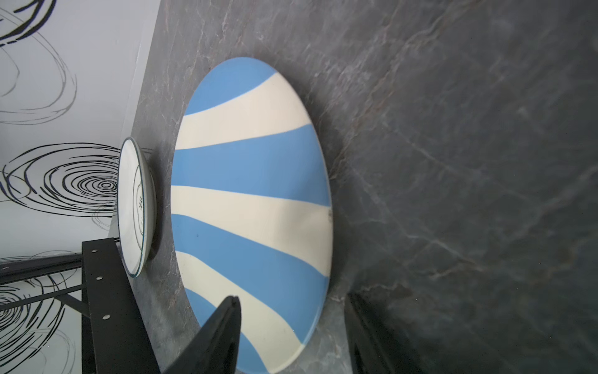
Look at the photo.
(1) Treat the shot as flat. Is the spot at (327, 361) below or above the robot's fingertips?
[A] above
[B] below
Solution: [B]
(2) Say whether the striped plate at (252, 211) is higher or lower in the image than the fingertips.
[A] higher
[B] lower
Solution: [A]
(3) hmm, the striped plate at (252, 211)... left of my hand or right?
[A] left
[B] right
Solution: [A]
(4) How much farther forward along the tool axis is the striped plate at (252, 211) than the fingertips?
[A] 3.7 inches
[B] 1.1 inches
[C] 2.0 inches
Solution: [C]
